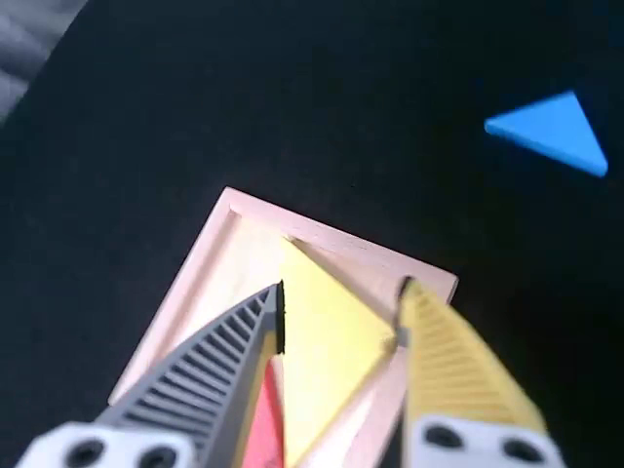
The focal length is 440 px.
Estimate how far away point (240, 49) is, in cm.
26.9
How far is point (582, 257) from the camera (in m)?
0.168
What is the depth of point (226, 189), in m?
0.235
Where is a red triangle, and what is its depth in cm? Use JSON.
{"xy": [261, 433], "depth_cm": 18.1}
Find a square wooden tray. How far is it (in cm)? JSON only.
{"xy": [200, 278], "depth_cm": 22.3}
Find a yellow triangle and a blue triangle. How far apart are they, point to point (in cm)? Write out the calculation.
Yellow triangle: at (327, 332), depth ≈ 19.0 cm
Blue triangle: at (546, 132), depth ≈ 18.1 cm
Gap in the image plane ≈ 12.2 cm
Depth gap = 19.0 - 18.1 = 0.9 cm
Total distance = sqrt(gap in the image plane^2 + depth gap^2) = sqrt(12.2^2 + 0.9^2) = 12.2 cm
